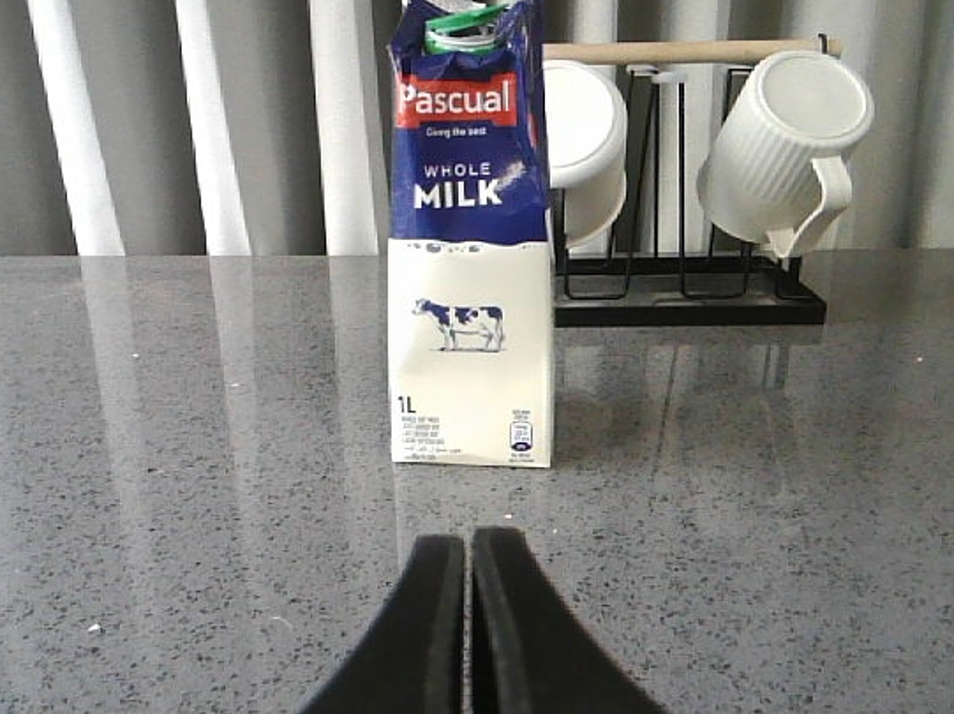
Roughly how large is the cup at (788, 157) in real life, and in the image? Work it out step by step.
Physical size: about 11.9 cm
Endpoints: (747, 241), (837, 61)
Size in the image = sqrt((837 - 747)^2 + (241 - 61)^2) = 201 px
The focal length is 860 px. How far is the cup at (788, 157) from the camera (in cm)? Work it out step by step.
Depth = focal length * physical size / size in the image = 860 * 11.9 / 201 = 50.9 cm
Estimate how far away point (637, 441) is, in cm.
43.0
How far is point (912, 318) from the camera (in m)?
0.589
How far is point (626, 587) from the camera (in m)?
0.322
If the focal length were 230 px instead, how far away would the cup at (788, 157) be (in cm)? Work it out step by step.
Depth = focal length * physical size / size in the image = 230 * 11.9 / 201 = 13.6 cm
